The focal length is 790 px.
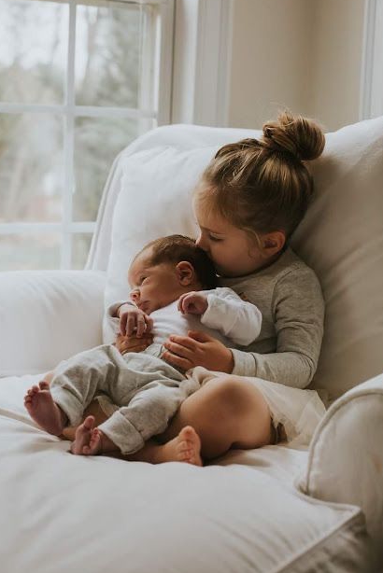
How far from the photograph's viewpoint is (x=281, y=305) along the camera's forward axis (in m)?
1.42

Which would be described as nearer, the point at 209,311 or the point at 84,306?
the point at 209,311

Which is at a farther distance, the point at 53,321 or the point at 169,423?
the point at 53,321

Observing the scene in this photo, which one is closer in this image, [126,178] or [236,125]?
[126,178]

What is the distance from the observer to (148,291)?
149 centimetres

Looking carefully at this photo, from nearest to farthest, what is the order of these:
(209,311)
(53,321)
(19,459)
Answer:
(19,459), (209,311), (53,321)

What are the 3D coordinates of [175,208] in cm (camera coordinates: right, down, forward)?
(-3, -16, 166)

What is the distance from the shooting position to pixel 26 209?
101 inches

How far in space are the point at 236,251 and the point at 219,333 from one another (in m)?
0.16

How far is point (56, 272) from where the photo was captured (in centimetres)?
187

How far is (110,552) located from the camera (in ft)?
2.67

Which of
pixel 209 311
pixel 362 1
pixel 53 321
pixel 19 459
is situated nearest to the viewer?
pixel 19 459

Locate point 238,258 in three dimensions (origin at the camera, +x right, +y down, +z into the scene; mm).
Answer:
(89, -52, 1482)

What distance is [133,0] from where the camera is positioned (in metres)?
2.55

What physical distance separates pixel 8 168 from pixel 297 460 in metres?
1.65

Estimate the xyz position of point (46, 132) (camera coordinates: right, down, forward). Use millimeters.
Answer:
(-469, -496, 2541)

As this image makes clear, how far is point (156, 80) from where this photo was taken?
103 inches

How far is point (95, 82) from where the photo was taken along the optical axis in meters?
2.57

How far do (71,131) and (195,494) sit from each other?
183 cm

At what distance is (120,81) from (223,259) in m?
1.31

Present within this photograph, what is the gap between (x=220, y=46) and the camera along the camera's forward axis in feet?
8.02

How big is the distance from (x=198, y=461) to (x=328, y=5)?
69.2 inches

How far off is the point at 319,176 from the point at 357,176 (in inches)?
3.8
